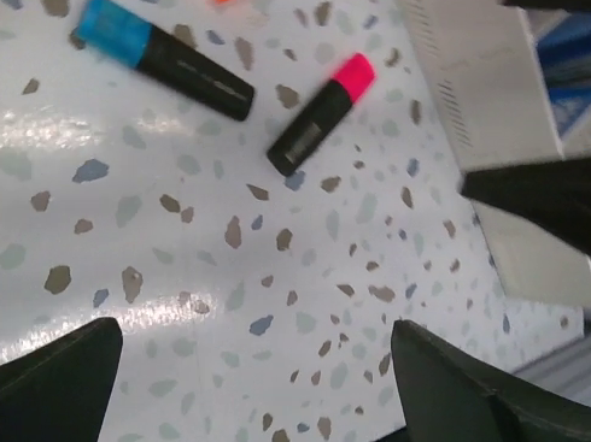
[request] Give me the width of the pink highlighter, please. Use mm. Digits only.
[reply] 25
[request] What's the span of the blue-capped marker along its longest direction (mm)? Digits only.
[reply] 101
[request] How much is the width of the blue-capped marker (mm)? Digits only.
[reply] 25
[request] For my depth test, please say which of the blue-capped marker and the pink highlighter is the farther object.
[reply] pink highlighter
